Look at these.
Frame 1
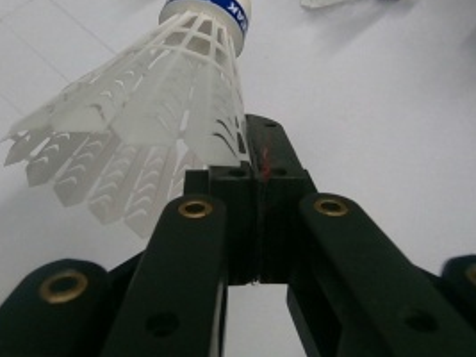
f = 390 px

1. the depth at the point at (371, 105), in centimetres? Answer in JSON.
{"answer_cm": 23.8}
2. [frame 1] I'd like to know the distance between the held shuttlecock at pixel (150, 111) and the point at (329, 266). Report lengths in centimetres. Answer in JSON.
{"answer_cm": 6.7}
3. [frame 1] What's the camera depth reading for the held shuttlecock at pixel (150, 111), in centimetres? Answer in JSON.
{"answer_cm": 10.8}
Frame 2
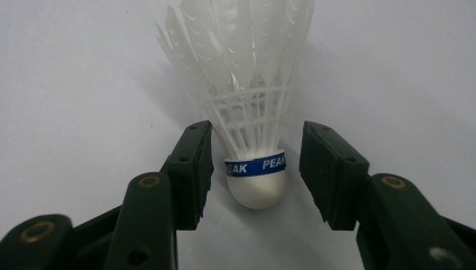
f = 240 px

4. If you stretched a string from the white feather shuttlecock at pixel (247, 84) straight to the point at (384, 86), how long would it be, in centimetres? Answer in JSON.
{"answer_cm": 8.6}
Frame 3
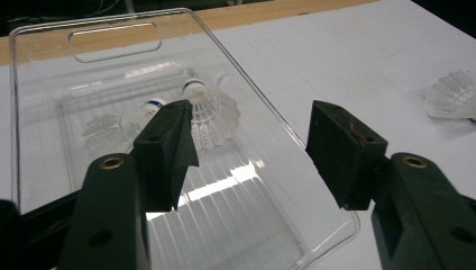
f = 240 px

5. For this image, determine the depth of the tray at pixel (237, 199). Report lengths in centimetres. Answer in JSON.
{"answer_cm": 21.3}
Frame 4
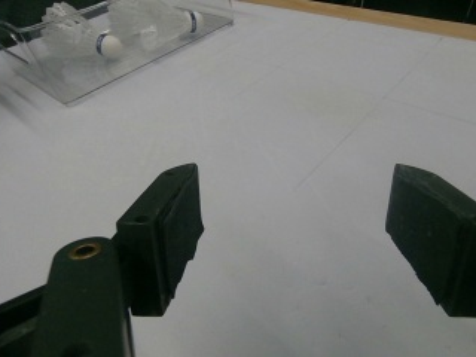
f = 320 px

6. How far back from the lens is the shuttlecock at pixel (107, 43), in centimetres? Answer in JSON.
{"answer_cm": 33.4}
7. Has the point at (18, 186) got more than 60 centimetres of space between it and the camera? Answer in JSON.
{"answer": false}
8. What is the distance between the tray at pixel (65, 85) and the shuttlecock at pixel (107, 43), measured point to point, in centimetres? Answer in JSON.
{"answer_cm": 5.8}
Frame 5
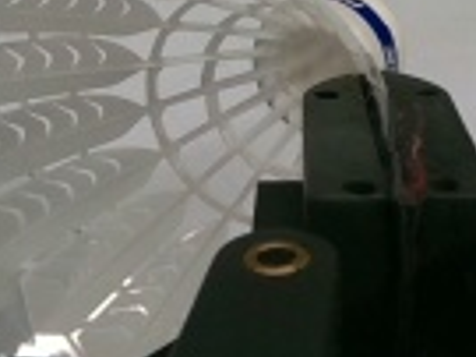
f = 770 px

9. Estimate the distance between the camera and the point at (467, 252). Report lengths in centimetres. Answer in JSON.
{"answer_cm": 8.7}
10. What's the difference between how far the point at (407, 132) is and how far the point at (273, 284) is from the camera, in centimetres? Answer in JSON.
{"answer_cm": 3.0}
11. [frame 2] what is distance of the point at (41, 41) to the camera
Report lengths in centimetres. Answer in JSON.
{"answer_cm": 13.0}
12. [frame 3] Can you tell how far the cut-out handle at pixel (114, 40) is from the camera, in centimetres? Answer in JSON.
{"answer_cm": 33.4}
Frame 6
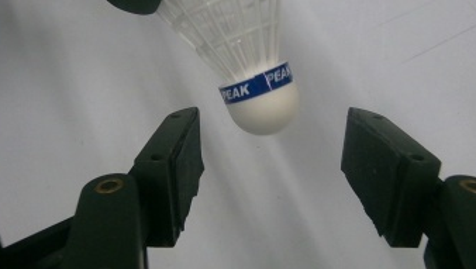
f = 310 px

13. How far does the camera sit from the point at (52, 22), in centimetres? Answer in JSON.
{"answer_cm": 20.1}
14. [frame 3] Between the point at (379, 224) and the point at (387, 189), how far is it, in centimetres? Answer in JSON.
{"answer_cm": 1.1}
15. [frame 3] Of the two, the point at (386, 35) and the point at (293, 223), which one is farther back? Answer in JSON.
{"answer": "point at (386, 35)"}
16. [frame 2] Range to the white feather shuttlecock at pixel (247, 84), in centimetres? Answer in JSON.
{"answer_cm": 7.6}
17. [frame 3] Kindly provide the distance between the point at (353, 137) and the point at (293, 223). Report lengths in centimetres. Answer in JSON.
{"answer_cm": 14.6}
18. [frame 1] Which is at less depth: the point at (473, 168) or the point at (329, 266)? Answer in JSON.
{"answer": "point at (329, 266)"}
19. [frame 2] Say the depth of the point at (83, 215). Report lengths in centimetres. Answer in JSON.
{"answer_cm": 11.5}
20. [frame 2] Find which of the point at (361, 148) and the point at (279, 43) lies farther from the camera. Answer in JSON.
{"answer": "point at (361, 148)"}
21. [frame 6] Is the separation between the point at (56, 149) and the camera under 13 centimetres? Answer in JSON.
{"answer": false}
